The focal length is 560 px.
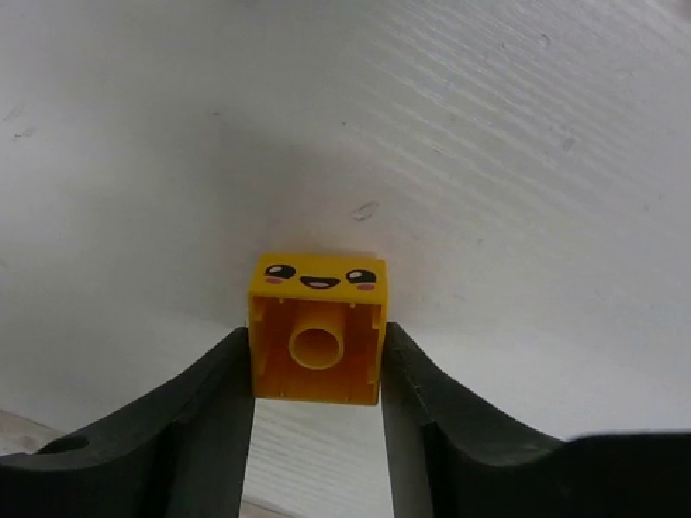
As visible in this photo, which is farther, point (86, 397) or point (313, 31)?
point (86, 397)

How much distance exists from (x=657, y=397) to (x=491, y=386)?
0.162 ft

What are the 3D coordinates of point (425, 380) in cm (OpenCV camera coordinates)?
(1.4, 2.2, 10.1)

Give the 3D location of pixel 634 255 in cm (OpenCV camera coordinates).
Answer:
(7.3, -0.1, 14.2)

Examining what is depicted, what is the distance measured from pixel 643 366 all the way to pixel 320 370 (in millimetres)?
94

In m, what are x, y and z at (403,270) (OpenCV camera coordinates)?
(0.015, 0.003, 0.147)

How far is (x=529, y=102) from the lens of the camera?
0.410 ft

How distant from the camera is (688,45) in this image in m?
0.118

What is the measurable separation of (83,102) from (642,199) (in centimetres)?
13.5

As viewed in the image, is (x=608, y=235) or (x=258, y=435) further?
(x=258, y=435)

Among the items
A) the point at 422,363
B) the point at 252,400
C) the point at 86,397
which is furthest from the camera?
the point at 86,397

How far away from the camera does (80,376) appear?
0.168 metres

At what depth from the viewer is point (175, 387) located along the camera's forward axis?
9.9 centimetres

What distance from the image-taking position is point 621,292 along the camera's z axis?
14.7cm

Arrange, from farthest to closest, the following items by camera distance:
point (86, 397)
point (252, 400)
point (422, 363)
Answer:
point (86, 397) > point (252, 400) > point (422, 363)

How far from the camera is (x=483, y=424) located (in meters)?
0.080

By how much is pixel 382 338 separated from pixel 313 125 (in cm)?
5.2

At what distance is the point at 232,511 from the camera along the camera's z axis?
0.363 feet

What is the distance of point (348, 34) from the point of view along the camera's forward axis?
0.120 metres

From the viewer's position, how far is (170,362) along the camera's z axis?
164mm

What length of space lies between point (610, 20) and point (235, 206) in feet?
0.307
